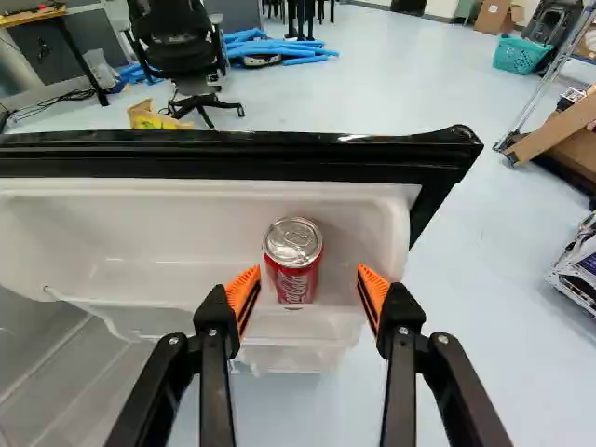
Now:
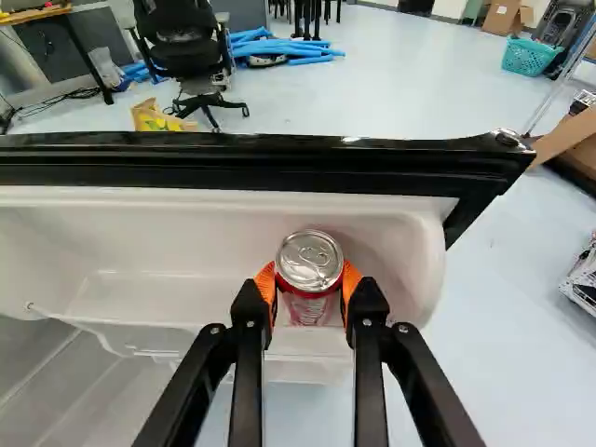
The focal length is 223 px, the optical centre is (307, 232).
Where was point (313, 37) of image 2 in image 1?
[307, 37]
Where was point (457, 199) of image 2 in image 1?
[420, 186]
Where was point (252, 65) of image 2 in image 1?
[247, 66]
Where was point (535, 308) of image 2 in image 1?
[523, 299]
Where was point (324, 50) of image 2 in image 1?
[318, 50]
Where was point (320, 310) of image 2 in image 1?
[304, 287]
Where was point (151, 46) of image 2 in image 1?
[146, 47]
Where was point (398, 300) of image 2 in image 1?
hidden
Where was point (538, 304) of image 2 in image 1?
[526, 294]
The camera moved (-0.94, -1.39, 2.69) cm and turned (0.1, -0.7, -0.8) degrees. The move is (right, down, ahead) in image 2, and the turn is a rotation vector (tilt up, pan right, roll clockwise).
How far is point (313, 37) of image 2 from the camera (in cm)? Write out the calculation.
In image 1: (307, 37)
Lens distortion: small
With the camera's turn undone = (307, 37) rotated by (-0.1, 0.7, 0.8) degrees = (312, 38)
Shift in x = 312 - 313 = -1 px, too small to triangulate
Depth ≈ 303.4 cm
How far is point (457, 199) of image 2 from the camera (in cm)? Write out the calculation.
In image 1: (420, 186)
Lens distortion: small
With the camera's turn undone = (420, 186) rotated by (-0.1, 0.7, 0.8) degrees = (424, 188)
Shift in x = 424 - 457 = -33 px
Pixels from centre = 424 - 307 = 117 px
Depth = (focal length · move right - pixels from centre · move ahead) / shift = (223 · (-0.94) - 117 · 2.69) / (-33) = (-209.62 - 314.73) / (-33) = -524.35 / (-33) = 15.9 cm
